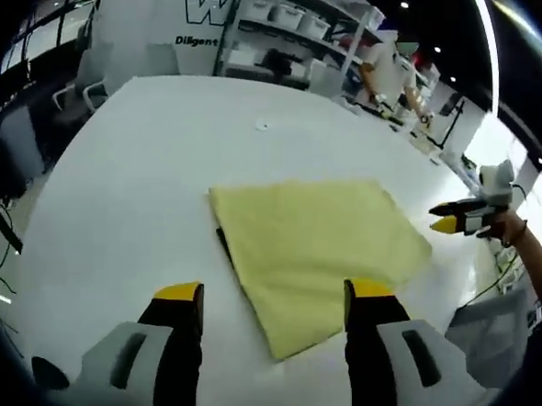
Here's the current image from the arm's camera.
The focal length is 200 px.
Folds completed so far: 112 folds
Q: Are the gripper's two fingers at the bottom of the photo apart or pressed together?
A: The two fingers are apart, with a gap between them.
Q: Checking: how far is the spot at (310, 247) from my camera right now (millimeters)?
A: Approximately 239 millimeters.
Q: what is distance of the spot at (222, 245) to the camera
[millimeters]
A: Approximately 212 millimeters.
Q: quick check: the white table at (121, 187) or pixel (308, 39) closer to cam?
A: The white table at (121, 187).
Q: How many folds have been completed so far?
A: So far, 112 folds have been completed.
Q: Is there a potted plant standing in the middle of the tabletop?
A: No, there is no potted plant on the tabletop.
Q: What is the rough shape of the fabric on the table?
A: Roughly a four-sided rectangle
